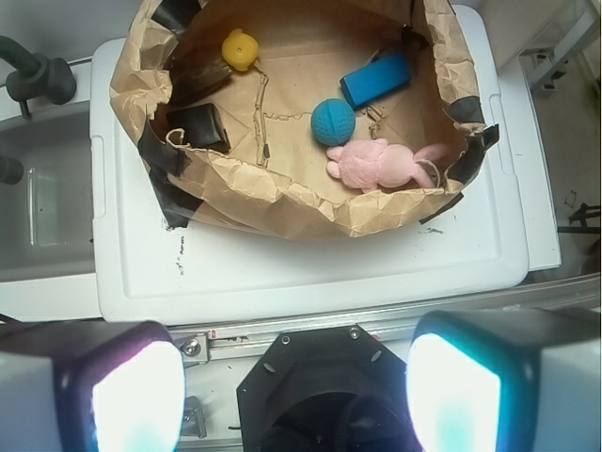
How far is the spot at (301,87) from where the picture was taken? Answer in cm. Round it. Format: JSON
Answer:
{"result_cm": 28}
